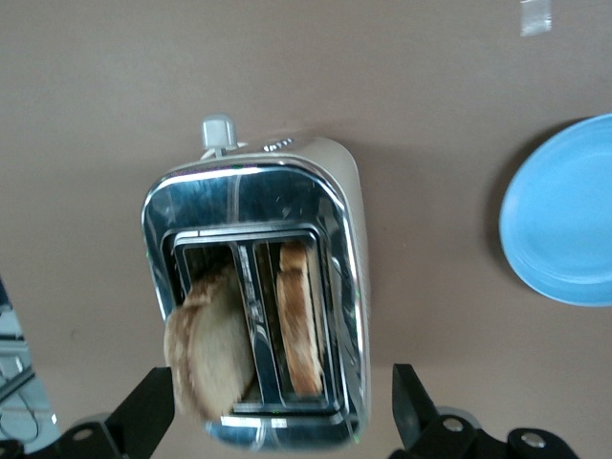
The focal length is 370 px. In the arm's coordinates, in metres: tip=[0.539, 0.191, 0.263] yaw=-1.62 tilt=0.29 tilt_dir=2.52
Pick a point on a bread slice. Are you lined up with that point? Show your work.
Bread slice: at (207, 343)
Spot straight below the gripper: (315, 281)
Error right in the image ≈ -0.072 m
Error up in the image ≈ -0.041 m
Image right, in the arm's axes = (cos(yaw), sin(yaw)) = (cos(-1.62), sin(-1.62)) = (-0.049, -0.999)
Image up, in the arm's axes = (-sin(yaw), cos(yaw)) = (0.999, -0.049)
Move = error right × image right + error up × image up = -0.072 × (-0.049, -0.999) + (-0.041) × (0.999, -0.049) = (-0.037, 0.074) m
Goal = tip + move = (0.539, 0.191) + (-0.037, 0.074) = (0.502, 0.265) m
Length of the move = √((-0.037)² + 0.074²) = 0.083 m
Lined up (within 0.02 m)? 0.083 ≥ 0.02, so no
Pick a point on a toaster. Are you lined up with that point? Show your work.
Toaster: at (255, 196)
Spot straight below the gripper: (315, 281)
Error right in the image ≈ -0.039 m
Error up in the image ≈ 0.056 m
Image right, in the arm's axes = (cos(yaw), sin(yaw)) = (cos(-1.62), sin(-1.62)) = (-0.049, -0.999)
Image up, in the arm's axes = (-sin(yaw), cos(yaw)) = (0.999, -0.049)
Move = error right × image right + error up × image up = -0.039 × (-0.049, -0.999) + 0.056 × (0.999, -0.049) = (0.058, 0.036) m
Goal = tip + move = (0.539, 0.191) + (0.058, 0.036) = (0.597, 0.227) m
Length of the move = √(0.058² + 0.036²) = 0.068 m
Lined up (within 0.02 m)? 0.068 ≥ 0.02, so no
